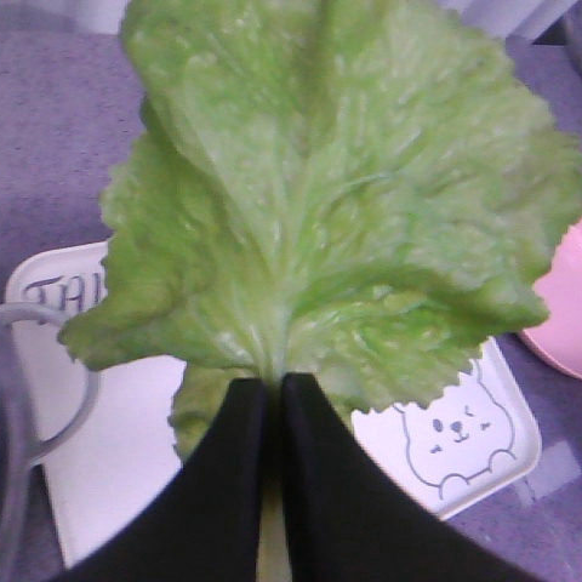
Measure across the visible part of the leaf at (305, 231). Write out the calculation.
Physical span ≈ 10.0 cm
Endpoints: (113, 231), (566, 231)
Apparent span = 566 − 113 = 453 px
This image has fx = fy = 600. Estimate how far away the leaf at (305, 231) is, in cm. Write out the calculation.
Depth = focal length × physical span ÷ apparent span = 600 × 10.0 ÷ 453 = 13.2 cm
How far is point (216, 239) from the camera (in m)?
0.127
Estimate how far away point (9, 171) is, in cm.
43.7
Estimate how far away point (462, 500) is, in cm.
46.2
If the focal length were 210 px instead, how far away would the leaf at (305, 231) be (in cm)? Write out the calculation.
Depth = focal length × physical span ÷ apparent span = 210 × 10.0 ÷ 453 = 4.6 cm
